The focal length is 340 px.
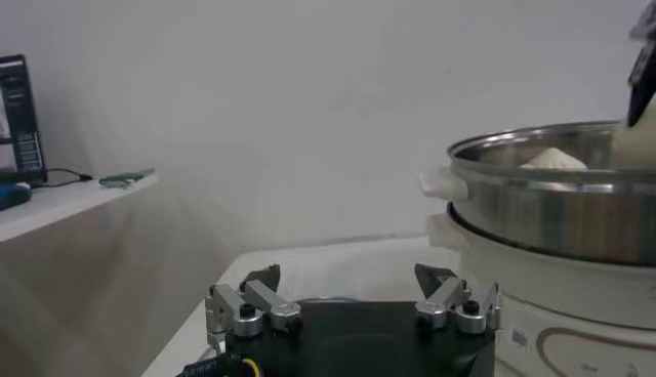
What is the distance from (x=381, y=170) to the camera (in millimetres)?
689

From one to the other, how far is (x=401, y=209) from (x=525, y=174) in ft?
1.429

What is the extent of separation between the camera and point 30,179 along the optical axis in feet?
2.176

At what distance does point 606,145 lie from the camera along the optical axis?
0.437 metres

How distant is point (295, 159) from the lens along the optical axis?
704mm

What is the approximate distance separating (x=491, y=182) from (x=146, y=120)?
70.1 centimetres

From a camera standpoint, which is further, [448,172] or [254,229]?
[254,229]

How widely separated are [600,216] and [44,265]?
1126 mm

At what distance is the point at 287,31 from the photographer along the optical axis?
63.9 cm

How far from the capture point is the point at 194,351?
17.88 inches

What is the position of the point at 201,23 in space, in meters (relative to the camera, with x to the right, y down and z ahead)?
(-0.254, -0.330, 0.654)

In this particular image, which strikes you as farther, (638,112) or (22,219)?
(22,219)

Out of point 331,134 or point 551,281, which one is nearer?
point 551,281

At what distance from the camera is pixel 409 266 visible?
0.595 metres

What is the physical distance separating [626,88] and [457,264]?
1.437 ft

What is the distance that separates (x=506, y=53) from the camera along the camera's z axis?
60.3 centimetres

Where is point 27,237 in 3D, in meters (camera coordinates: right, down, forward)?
(-0.763, 0.114, 0.836)
